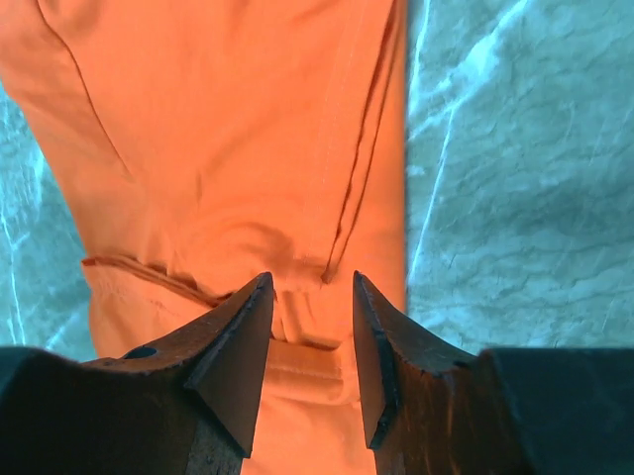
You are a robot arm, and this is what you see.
Along the viewing direction, how far away is the orange t-shirt at (238,148)?
Options: 11.1 cm | 66.4 cm | 36.6 cm | 20.2 cm

20.2 cm

depth check: the point at (325,182) beyond the point at (84,198)?
Options: No | Yes

No

In the actual world, the point at (325,182) is how far from the orange t-shirt at (238,148)?
Options: 5.0 cm | 9.5 cm | 2.6 cm | 1.4 cm

5.0 cm

how far apart the point at (254,68) and the point at (200,431)
Options: 16.8 cm | 7.9 cm | 3.7 cm

16.8 cm

Please give distance of the point at (75,180) from the point at (84,198). Use centimeters.

1.2 cm

In terms of distance to the camera, which is greater: the point at (201,274) or the point at (254,68)?
Options: the point at (201,274) | the point at (254,68)

the point at (201,274)

How far from the camera would you say the point at (527,92) is?
Options: 16.3 cm | 9.3 cm

16.3 cm

